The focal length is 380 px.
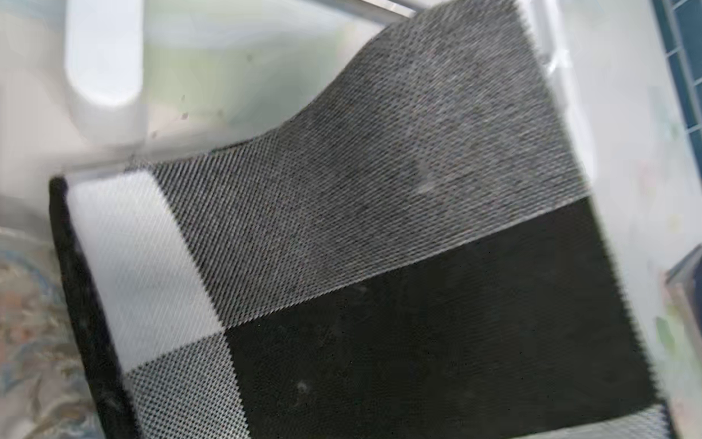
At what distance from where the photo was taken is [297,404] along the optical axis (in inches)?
6.01

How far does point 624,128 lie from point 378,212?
49.8cm

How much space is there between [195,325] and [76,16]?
0.475ft

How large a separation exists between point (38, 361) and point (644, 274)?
55.2 centimetres

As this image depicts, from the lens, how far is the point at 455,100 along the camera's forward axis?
15.5 cm

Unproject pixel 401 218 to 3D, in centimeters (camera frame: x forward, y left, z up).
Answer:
(15.8, -2.0, -0.1)

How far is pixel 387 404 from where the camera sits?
15.7cm

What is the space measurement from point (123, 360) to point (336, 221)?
100 millimetres

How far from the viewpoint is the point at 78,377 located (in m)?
0.165

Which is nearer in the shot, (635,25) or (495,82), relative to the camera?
(495,82)

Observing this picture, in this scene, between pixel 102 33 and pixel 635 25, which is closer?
pixel 102 33

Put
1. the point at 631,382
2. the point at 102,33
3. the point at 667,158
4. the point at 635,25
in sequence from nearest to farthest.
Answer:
1. the point at 631,382
2. the point at 102,33
3. the point at 667,158
4. the point at 635,25

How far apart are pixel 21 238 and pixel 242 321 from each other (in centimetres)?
11.0

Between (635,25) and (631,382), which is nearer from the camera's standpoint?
(631,382)

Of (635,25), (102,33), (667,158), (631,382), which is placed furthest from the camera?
(635,25)

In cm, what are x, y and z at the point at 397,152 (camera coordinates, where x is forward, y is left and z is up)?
(15.5, -1.8, 2.3)

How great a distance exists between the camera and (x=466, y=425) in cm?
15.4

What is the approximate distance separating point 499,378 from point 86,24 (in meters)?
0.236

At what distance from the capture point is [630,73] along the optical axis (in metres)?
0.562

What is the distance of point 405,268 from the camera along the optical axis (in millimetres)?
160

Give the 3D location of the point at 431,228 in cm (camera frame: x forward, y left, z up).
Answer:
(15.6, -3.2, -0.5)

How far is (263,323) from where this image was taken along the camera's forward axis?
159 mm

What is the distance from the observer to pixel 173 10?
257 mm
